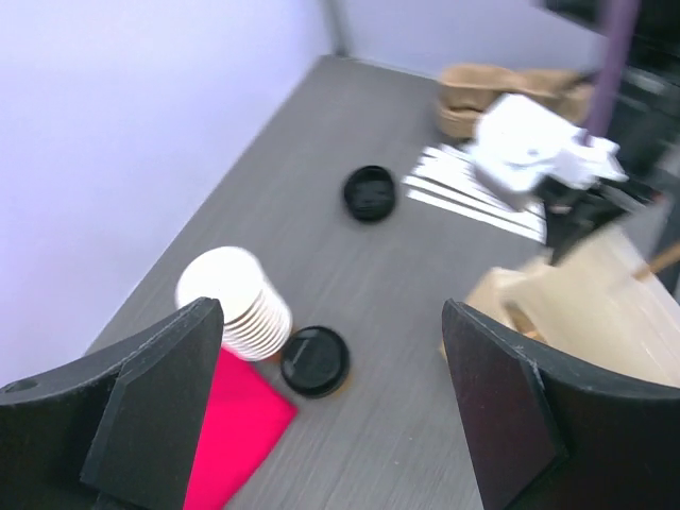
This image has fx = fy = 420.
Query: How far is the takeout coffee in front of your fingers, counting only the gripper's forward direction? Tell me briefly.
Result: About 14 cm, forward only.
Query: Relative to my gripper, is the takeout coffee on the left or the right? Tell me briefly.
Result: Left!
